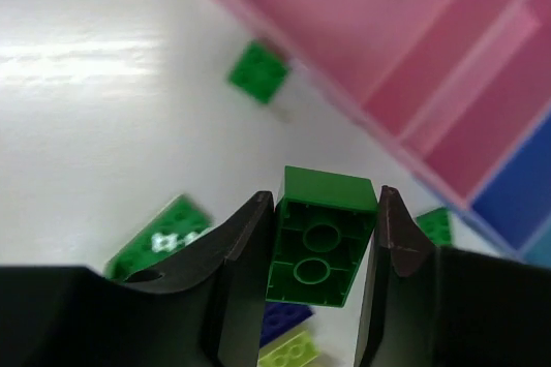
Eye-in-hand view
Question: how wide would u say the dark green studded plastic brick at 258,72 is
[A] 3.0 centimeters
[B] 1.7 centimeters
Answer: A

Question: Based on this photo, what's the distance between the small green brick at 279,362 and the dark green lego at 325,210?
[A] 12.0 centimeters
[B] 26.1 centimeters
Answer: B

